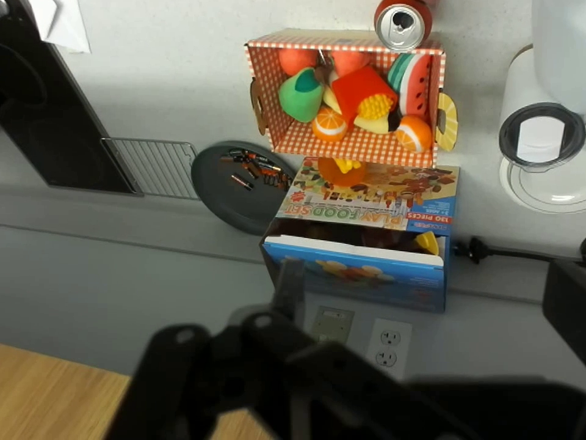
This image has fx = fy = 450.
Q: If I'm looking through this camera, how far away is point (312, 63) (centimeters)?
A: The camera is 65.8 cm from point (312, 63).
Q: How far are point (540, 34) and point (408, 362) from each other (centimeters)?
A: That's roughly 52.9 cm.
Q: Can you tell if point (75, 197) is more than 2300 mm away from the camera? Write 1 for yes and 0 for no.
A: 0
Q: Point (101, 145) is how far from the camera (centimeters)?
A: The camera is 108.1 cm from point (101, 145).
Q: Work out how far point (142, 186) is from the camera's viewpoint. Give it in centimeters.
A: Maybe 114.2 cm.
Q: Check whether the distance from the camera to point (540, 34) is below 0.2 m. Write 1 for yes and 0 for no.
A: 0
